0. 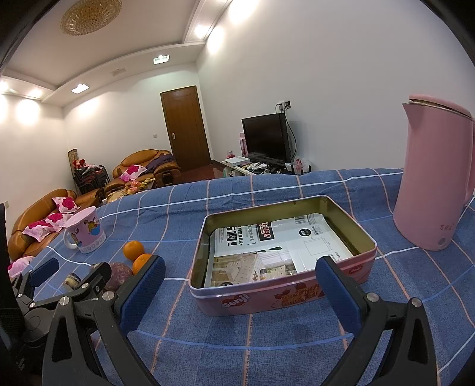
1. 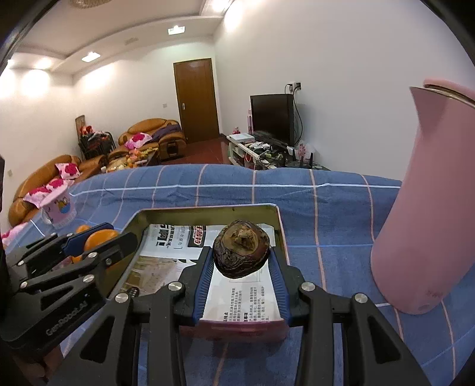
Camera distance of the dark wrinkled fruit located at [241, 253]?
about 0.109 meters

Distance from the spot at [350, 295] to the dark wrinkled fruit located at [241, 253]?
about 0.140 meters

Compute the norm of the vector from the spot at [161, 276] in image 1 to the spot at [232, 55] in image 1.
about 3.388 meters

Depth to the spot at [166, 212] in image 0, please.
about 0.369 meters

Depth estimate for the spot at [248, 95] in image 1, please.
about 2.287 meters

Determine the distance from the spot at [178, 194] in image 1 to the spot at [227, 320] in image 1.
about 0.213 meters

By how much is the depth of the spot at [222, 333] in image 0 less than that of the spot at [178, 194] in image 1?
0.146 meters

